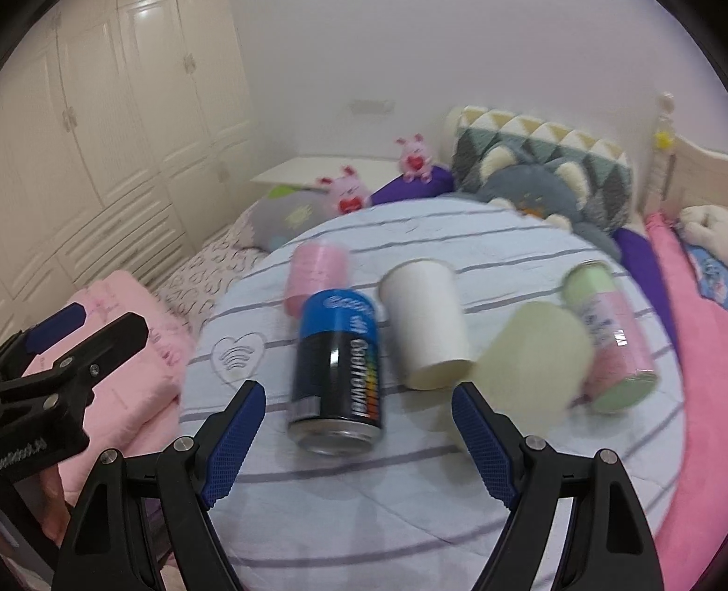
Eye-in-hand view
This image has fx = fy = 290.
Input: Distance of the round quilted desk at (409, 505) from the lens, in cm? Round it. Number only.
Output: 15
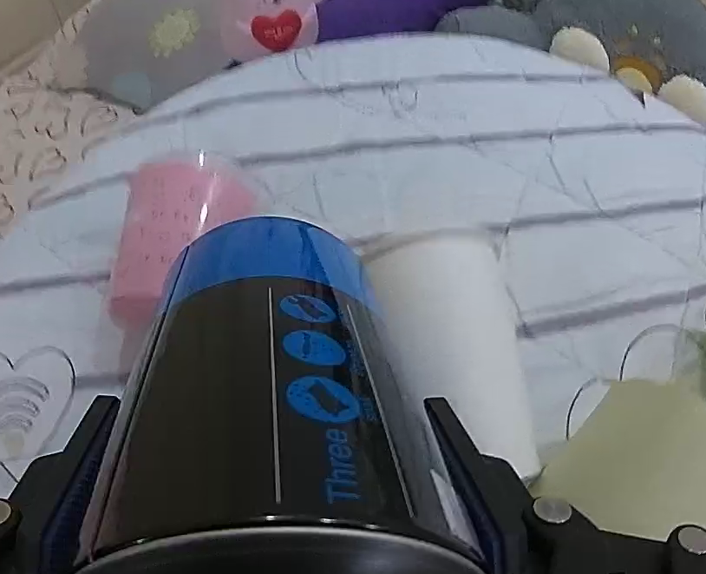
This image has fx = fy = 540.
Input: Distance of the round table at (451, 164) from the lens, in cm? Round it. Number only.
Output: 30
